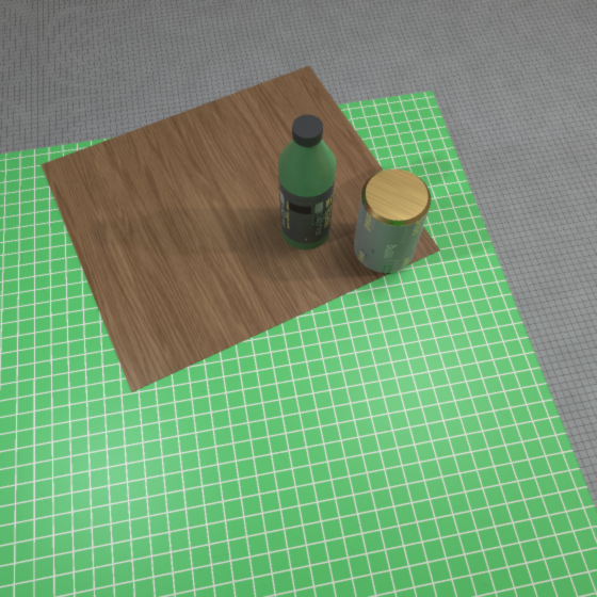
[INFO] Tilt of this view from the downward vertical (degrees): 26°
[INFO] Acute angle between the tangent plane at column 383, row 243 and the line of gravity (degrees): 0°
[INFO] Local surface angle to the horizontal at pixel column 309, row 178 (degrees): 64°
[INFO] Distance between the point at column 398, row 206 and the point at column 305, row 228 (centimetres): 11.6 cm
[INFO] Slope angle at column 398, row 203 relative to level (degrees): 0°
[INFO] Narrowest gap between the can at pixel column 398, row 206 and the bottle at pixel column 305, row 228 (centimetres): 3.1 cm
